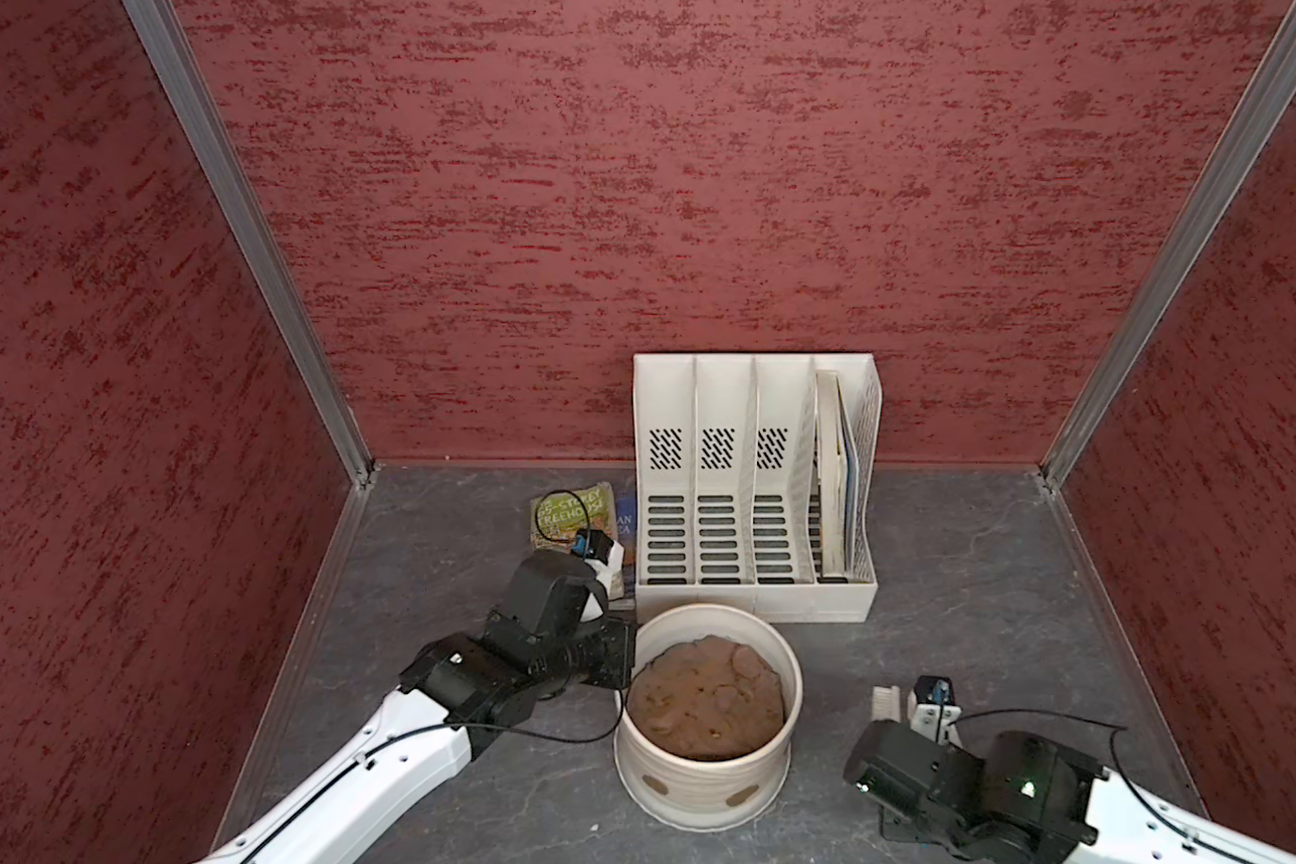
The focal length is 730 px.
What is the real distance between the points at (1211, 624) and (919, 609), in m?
0.35
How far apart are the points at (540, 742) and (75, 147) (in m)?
0.78
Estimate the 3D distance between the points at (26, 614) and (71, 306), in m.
0.28
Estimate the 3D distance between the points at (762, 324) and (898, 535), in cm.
39.1
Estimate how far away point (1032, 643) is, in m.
1.03
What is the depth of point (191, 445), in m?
0.84
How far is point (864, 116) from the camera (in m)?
0.83
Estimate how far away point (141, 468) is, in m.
0.76
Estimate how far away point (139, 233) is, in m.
0.76
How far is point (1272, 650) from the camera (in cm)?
82.1
